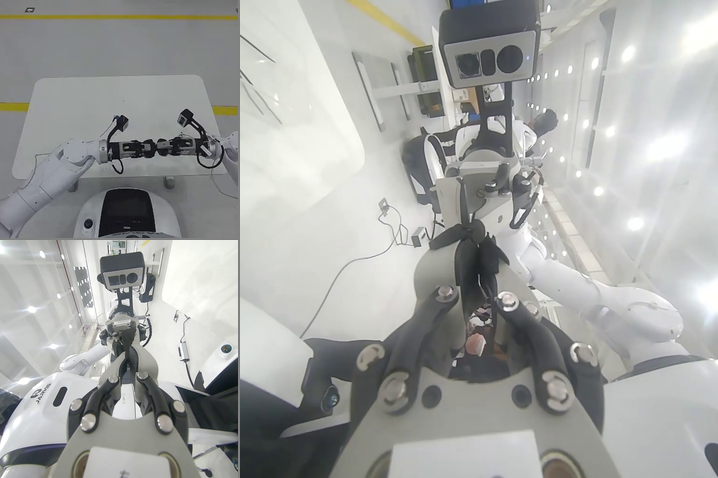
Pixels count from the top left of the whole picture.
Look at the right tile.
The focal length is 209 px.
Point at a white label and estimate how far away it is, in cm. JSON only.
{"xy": [465, 463], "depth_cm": 4.6}
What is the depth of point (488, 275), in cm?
11.5
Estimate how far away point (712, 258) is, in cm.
304.2
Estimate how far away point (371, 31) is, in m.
1.765
